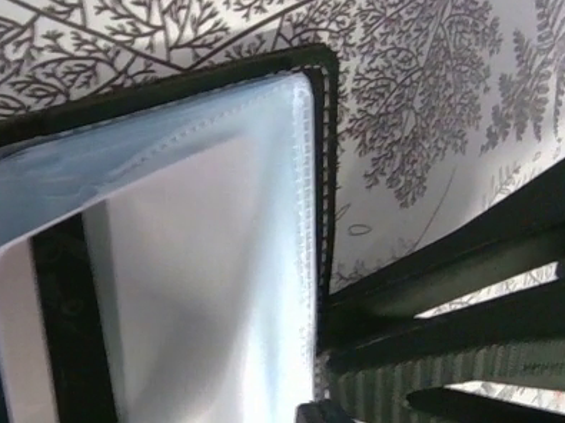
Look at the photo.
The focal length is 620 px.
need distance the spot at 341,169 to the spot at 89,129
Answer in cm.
6.4 cm
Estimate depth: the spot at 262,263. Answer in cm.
10.9 cm
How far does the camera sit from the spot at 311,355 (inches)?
5.3 in
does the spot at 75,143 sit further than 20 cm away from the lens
no
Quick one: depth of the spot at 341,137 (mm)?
131 mm
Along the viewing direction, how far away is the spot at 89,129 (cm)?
8.4 cm
